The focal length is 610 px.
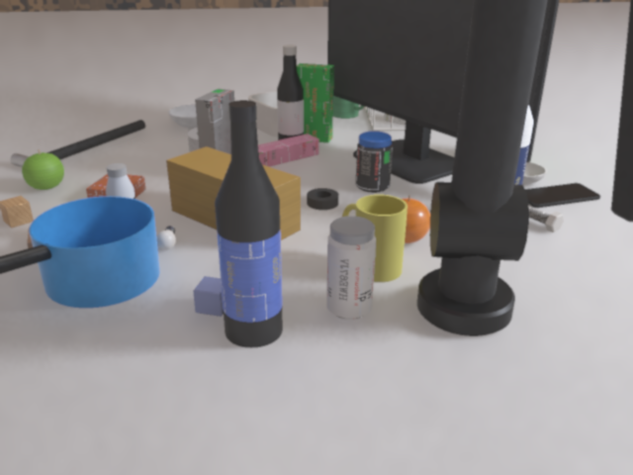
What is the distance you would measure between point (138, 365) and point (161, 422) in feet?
0.34

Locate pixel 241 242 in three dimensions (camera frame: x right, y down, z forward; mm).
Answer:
(-86, 6, 702)

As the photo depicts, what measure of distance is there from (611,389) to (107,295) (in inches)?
25.61

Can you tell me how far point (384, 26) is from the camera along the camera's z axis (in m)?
1.30

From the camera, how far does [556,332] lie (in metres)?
0.80

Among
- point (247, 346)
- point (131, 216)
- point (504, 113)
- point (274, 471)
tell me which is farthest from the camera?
point (131, 216)

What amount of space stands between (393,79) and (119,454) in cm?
97.1

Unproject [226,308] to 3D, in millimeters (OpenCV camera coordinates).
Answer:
(-113, 88, 762)

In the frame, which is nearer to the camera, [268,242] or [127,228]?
[268,242]

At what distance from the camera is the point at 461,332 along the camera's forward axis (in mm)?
791

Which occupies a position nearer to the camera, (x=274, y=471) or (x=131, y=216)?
(x=274, y=471)

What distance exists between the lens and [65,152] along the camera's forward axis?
1351mm

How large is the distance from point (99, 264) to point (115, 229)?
0.17 m

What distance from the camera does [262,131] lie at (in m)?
1.54

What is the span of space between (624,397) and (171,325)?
1.833ft

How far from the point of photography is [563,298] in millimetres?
877

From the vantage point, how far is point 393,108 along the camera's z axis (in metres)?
1.35

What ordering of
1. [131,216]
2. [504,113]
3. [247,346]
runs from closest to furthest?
[504,113] < [247,346] < [131,216]

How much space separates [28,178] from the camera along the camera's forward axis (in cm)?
117.1

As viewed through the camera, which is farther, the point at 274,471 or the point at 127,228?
the point at 127,228

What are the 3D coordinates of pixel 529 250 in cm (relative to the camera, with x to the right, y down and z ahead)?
(34.8, 2.2, 100.1)

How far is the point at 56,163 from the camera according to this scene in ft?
3.90

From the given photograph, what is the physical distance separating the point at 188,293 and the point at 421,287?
33.1 cm
